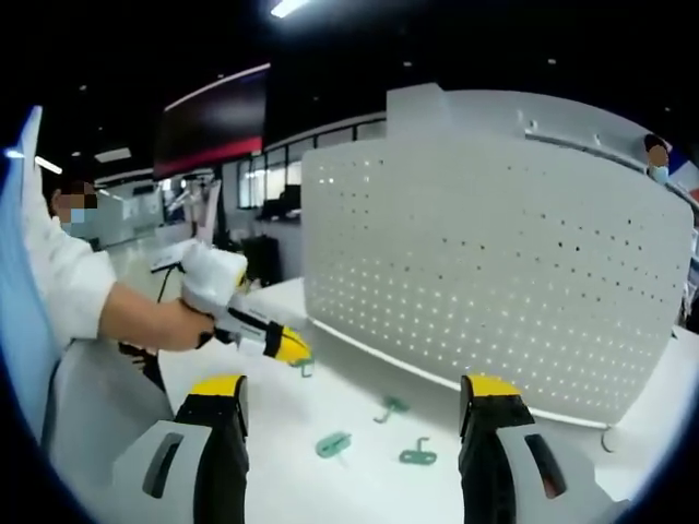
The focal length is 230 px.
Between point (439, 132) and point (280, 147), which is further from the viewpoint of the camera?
point (280, 147)

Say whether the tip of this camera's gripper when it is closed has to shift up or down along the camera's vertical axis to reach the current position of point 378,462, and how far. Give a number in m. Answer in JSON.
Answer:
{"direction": "down", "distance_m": 0.175}

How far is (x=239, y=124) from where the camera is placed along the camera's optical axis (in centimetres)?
57.2

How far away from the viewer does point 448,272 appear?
29.4 centimetres

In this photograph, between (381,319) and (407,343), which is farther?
(381,319)

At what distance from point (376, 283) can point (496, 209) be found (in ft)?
0.718

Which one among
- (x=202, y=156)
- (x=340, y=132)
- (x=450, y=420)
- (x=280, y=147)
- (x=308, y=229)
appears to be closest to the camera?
(x=450, y=420)

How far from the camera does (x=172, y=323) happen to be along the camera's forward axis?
0.204m

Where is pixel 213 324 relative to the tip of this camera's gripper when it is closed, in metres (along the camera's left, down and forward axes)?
(0.172, 0.007, 0.098)

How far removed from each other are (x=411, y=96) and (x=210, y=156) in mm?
2815

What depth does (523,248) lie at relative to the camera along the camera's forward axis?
8.71 inches

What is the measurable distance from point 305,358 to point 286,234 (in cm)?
238.2

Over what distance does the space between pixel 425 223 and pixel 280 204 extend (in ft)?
9.328

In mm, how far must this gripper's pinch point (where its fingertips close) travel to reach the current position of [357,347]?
324

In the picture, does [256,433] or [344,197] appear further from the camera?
[344,197]

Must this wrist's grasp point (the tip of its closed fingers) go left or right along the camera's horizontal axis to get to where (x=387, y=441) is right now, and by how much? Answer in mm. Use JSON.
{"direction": "right", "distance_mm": 32}

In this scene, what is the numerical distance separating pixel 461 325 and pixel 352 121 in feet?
14.344

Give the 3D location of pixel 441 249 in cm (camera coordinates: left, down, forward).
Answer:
(-11.8, -2.8, 29.3)

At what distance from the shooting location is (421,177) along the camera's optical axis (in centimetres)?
28.5

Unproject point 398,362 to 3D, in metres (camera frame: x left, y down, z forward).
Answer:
(-0.080, 0.167, 0.387)

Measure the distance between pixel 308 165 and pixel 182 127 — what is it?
27.11 inches

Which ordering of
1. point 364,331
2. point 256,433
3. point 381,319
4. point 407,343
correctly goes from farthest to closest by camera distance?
point 364,331 → point 381,319 → point 407,343 → point 256,433

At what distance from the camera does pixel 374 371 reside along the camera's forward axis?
14.64 inches

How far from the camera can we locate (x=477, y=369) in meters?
0.290

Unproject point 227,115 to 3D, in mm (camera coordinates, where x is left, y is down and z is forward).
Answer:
(422, -521, 563)

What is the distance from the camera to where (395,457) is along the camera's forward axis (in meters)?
0.210

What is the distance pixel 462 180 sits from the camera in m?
0.251
